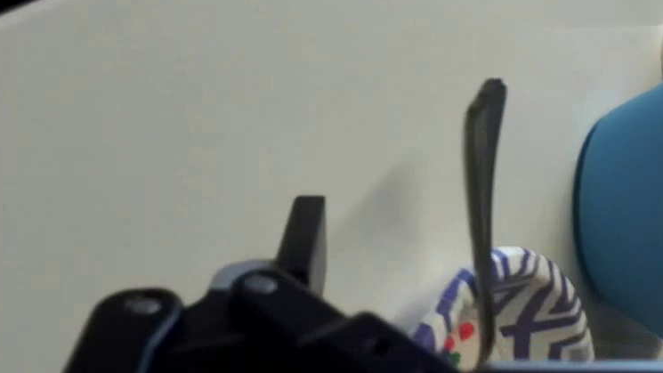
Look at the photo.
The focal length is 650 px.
Between the point at x=45, y=82 and the point at x=214, y=330, the nearer to the camera turns out to be the point at x=214, y=330.
The distance between the lens and the point at x=142, y=174 is 178 mm.
Relative to the camera, the point at x=173, y=245 sits at a depth of 186 mm.
Measured from the camera, the point at x=348, y=269 is 234 mm away.
The camera is separated from the point at x=231, y=12 by 196 mm.
The estimated distance from the point at x=173, y=245 to the point at x=379, y=106 is 96 mm.
The z-distance from the camera to the point at x=379, y=106 is 243 mm.
